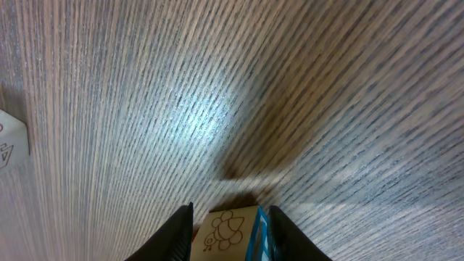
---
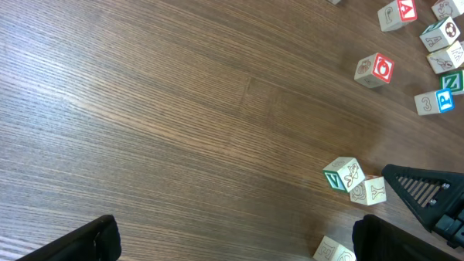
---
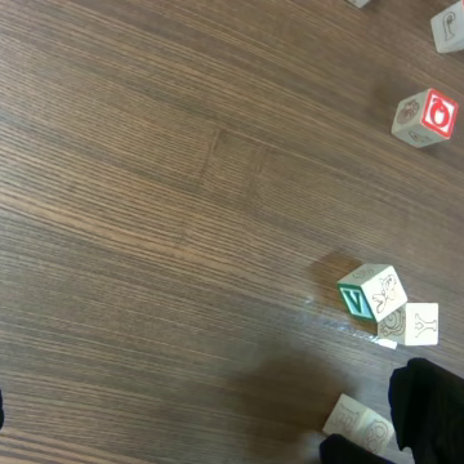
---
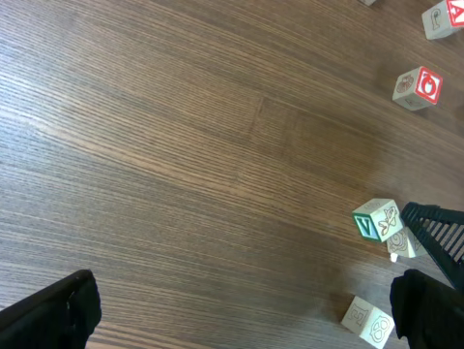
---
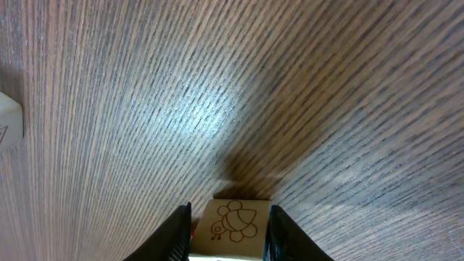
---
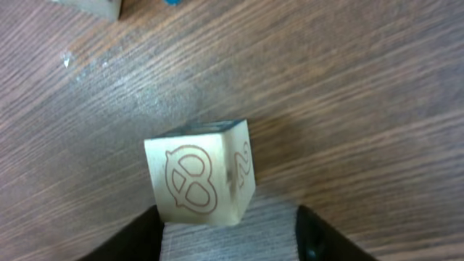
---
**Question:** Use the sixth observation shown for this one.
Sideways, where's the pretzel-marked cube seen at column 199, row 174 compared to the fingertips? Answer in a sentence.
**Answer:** It's 0.9 centimeters left.

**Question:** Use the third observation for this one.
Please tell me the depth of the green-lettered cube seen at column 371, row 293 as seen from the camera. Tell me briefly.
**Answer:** Depth: 28.3 centimeters.

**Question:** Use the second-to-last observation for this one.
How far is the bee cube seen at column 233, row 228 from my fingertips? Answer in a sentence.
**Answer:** It measures 0.5 centimeters.

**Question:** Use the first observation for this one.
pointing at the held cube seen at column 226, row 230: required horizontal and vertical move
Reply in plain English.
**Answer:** 0.1 centimeters left and 1.1 centimeters down in the end effector's frame.

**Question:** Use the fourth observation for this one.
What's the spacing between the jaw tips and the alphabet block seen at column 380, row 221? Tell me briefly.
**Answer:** About 22.3 centimeters straight-line.

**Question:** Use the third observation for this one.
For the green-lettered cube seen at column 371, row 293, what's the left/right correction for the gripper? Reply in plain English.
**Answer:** For the green-lettered cube seen at column 371, row 293: 11.6 centimeters right.

